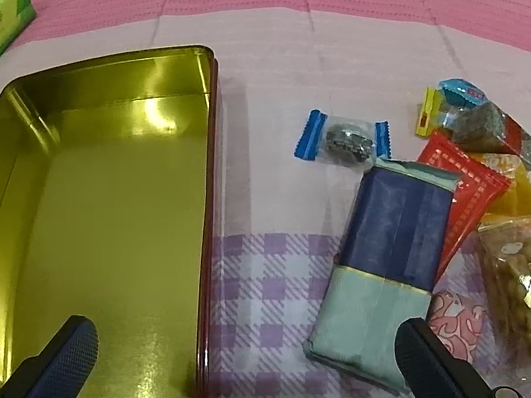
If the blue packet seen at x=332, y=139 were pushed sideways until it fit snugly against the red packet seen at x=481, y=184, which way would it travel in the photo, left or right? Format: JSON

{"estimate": "right"}

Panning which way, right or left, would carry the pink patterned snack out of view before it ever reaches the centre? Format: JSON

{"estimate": "left"}

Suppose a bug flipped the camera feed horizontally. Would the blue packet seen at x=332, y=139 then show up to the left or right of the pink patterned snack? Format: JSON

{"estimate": "right"}

